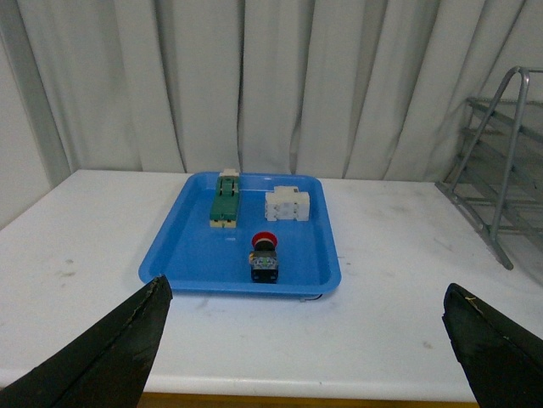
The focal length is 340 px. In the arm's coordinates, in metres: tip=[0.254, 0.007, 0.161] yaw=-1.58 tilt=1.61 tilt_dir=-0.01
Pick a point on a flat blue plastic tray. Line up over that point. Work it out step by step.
Flat blue plastic tray: at (187, 256)
Where the gripper would land: below the image
Error right in the image ~ -0.124 m
Error up in the image ~ 0.336 m
Image right, in the arm's axes = (cos(yaw), sin(yaw)) = (cos(-1.58), sin(-1.58)) = (-0.009, -1.000)
Image up, in the arm's axes = (-sin(yaw), cos(yaw)) = (1.000, -0.009)
Move = error right * image right + error up * image up = -0.124 * (-0.009, -1.000) + 0.336 * (1.000, -0.009) = (0.337, 0.121) m
Goal = tip + move = (0.254, 0.007) + (0.337, 0.121) = (0.591, 0.128) m
Distance to move = sqrt(0.337**2 + 0.121**2) = 0.358 m
Already lined up (within 0.02 m)? 0.358 >= 0.02, so no
